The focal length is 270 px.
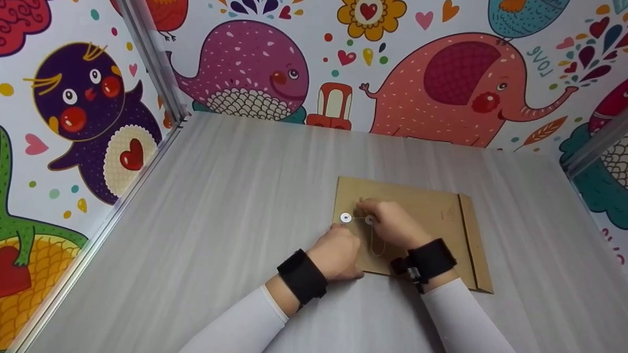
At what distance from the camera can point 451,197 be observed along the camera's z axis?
2.195 feet

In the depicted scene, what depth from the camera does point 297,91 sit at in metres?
0.750

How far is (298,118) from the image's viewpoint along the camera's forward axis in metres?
0.818

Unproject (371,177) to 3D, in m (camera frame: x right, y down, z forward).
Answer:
(0.153, 0.002, 0.707)

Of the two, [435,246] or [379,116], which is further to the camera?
[379,116]

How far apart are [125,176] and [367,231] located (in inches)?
24.49

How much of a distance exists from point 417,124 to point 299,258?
537 mm

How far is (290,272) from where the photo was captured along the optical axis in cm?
43.6

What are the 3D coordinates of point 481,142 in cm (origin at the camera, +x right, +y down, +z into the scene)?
(49.9, -9.9, 78.8)

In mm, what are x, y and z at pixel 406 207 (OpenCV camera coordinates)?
(221, 73, 643)

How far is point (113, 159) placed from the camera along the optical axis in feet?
2.164

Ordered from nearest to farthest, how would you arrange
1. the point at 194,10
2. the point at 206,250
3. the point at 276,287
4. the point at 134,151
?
the point at 276,287 < the point at 206,250 < the point at 194,10 < the point at 134,151

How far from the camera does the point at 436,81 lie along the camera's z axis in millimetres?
672

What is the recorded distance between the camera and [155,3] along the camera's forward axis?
2.056 feet

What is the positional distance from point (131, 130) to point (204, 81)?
0.741ft

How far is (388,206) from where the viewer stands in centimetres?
52.9

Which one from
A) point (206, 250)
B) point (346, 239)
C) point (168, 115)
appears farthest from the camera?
point (168, 115)

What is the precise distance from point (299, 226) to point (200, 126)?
1.446 ft

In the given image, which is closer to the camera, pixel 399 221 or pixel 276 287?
pixel 276 287

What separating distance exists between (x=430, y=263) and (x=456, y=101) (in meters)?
0.460

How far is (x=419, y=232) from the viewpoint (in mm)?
488

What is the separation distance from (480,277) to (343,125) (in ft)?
1.678
